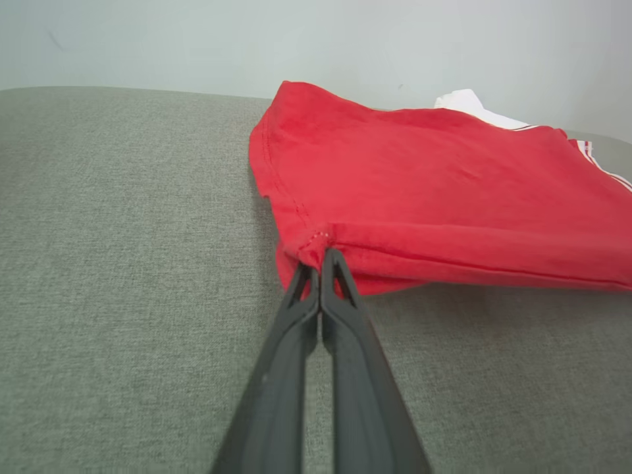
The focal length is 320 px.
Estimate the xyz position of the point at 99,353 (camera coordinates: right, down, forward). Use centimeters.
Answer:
(-9.7, 5.2, 14.2)

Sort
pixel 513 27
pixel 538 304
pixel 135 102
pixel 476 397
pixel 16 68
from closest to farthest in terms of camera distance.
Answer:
1. pixel 476 397
2. pixel 538 304
3. pixel 135 102
4. pixel 16 68
5. pixel 513 27

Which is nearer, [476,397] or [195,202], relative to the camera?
[476,397]

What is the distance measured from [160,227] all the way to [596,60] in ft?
2.65

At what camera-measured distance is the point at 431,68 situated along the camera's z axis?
54.8cm

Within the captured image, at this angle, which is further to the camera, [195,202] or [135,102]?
[135,102]

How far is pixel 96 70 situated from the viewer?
46.8 centimetres

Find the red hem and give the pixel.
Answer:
(318, 241)

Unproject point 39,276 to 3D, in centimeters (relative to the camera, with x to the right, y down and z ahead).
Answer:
(-14.3, 2.0, 16.1)

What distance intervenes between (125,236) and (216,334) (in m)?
0.09

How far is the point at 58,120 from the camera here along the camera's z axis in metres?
0.28

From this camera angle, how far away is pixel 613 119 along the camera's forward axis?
0.67 m

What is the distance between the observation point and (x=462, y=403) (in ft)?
0.51

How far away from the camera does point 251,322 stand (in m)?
0.17

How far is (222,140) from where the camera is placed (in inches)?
11.00

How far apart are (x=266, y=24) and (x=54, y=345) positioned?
19.17 inches

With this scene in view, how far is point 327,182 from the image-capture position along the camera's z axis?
0.738ft

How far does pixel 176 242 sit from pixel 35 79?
0.50 m
